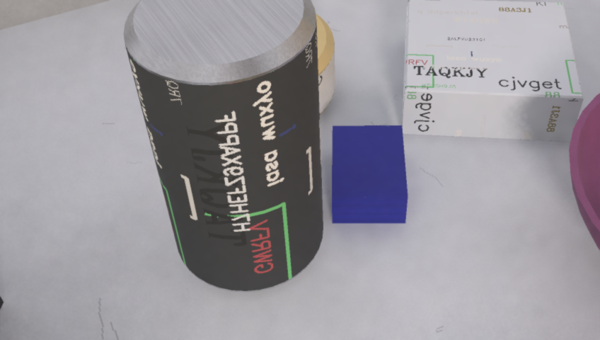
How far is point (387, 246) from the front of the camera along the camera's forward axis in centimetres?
34.0

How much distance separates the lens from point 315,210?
0.313 m

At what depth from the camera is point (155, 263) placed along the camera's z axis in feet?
1.113

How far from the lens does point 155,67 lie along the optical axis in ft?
0.801

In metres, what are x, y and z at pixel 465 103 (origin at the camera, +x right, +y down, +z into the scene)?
(0.080, -0.032, 0.369)

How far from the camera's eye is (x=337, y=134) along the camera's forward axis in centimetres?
36.5

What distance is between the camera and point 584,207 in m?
0.287

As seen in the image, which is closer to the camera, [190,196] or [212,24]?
[212,24]

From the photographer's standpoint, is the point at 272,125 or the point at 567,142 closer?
the point at 272,125

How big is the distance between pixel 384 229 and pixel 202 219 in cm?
9.4

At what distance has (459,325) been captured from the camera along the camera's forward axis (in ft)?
1.020

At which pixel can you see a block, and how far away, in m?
(368,174), 0.345 m

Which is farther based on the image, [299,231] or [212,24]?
[299,231]

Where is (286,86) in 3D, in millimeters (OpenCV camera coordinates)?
(-4, -28, 252)

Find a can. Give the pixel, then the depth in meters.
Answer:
(233, 132), 0.255 meters

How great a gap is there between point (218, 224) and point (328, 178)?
3.68 inches

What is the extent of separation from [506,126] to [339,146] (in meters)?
0.086

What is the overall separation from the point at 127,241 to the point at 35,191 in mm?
60

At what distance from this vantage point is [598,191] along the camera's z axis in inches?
12.94
